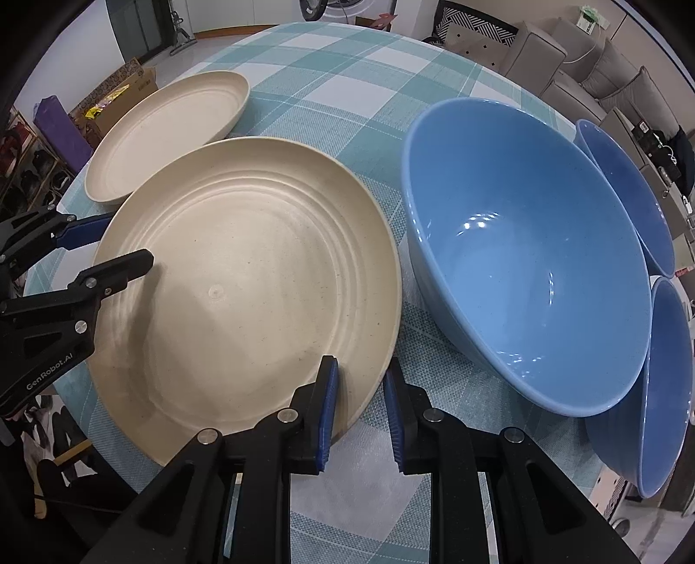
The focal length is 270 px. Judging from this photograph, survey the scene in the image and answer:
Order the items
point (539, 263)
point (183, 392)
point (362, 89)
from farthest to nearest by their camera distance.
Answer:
point (362, 89), point (539, 263), point (183, 392)

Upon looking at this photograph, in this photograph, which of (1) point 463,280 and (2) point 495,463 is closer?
(2) point 495,463

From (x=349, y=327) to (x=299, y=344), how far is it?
0.03 metres

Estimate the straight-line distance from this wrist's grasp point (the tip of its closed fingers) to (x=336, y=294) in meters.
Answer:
0.04

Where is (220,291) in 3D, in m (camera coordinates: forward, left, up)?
(0.152, 0.088, 0.005)

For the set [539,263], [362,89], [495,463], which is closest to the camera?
[495,463]

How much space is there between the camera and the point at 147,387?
0.12 metres

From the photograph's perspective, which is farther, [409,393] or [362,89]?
[362,89]

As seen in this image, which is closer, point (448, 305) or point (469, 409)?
point (448, 305)

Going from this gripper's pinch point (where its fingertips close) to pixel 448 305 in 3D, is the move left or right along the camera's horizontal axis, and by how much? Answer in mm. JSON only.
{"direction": "right", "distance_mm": 23}

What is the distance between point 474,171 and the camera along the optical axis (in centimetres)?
13.5

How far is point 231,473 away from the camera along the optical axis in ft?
0.20

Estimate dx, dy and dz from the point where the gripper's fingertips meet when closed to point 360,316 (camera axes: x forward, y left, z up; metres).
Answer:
(0.006, 0.001, 0.028)

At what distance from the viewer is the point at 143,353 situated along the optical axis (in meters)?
0.13

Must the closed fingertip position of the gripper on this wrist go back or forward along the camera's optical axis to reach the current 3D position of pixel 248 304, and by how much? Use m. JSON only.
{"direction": "forward", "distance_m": 0.022}

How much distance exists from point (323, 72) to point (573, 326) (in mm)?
354

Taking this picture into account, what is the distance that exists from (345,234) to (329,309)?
43mm

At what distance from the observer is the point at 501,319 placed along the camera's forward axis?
15.5 centimetres

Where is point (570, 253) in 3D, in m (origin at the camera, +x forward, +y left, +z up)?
(0.141, -0.147, 0.033)

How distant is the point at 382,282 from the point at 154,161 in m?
0.25

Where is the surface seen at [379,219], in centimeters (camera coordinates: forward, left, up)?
(13.1, -1.0, 4.1)

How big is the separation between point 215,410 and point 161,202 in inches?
5.73

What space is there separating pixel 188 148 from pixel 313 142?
120mm

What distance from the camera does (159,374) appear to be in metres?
0.13

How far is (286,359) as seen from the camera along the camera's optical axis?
14.4 cm

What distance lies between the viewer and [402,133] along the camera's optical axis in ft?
0.67

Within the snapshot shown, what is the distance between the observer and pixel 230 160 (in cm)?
14.5
